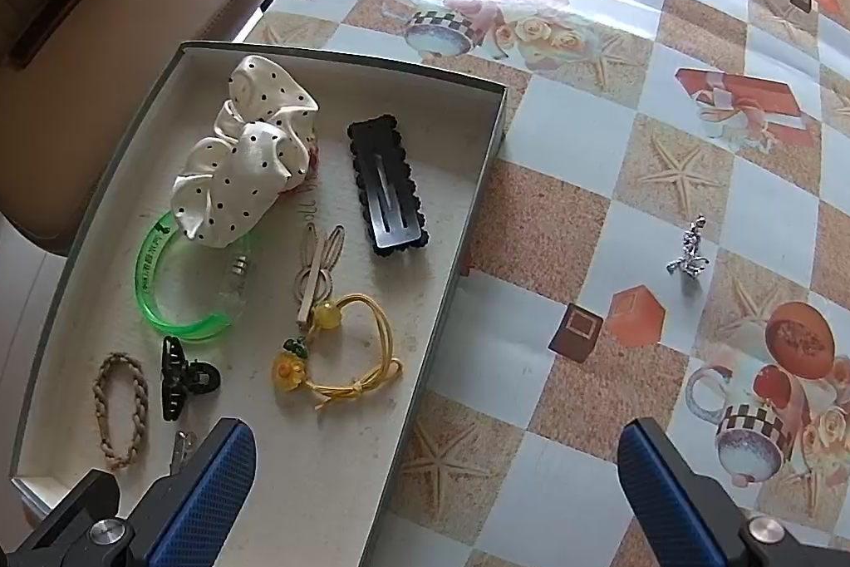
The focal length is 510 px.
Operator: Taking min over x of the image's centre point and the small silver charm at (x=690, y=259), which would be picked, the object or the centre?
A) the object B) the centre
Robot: B)
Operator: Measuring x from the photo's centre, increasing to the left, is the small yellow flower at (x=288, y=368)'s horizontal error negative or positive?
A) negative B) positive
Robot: B)
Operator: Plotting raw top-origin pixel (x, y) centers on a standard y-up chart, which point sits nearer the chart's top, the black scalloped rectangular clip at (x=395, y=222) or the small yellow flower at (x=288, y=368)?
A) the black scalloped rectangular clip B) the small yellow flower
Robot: B)
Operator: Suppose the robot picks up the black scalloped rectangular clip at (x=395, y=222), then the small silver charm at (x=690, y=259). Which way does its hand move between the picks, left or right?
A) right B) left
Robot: A)
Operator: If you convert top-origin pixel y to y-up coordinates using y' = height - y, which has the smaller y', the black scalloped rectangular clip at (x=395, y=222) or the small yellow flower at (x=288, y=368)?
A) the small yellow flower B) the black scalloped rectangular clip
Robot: A)
